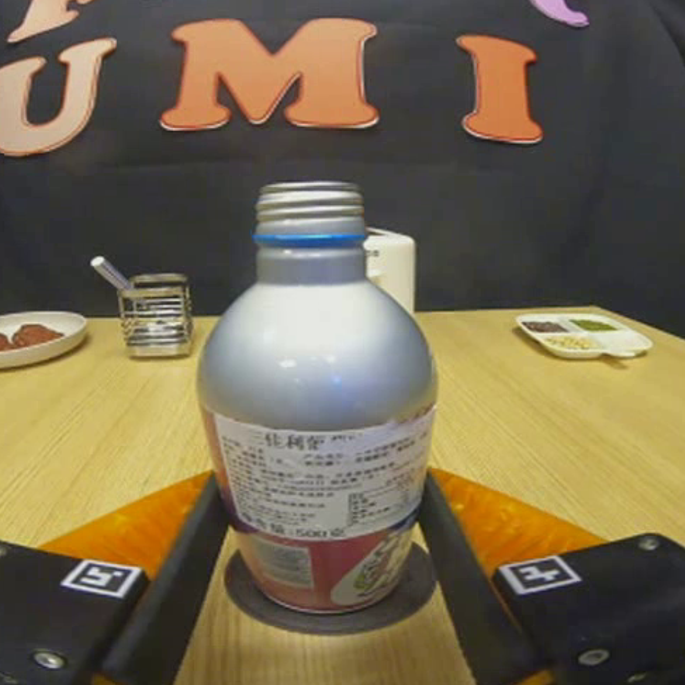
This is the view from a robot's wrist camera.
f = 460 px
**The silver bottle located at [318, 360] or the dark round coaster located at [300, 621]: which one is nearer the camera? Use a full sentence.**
Of the silver bottle located at [318, 360] and the dark round coaster located at [300, 621], the lower depth value goes to the silver bottle.

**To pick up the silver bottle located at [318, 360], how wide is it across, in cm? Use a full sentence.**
The estimated width of the silver bottle located at [318, 360] is 5.7 cm.

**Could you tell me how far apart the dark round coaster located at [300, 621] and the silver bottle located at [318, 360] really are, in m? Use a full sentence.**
The real-world distance between the dark round coaster located at [300, 621] and the silver bottle located at [318, 360] is approximately 0.125 m.

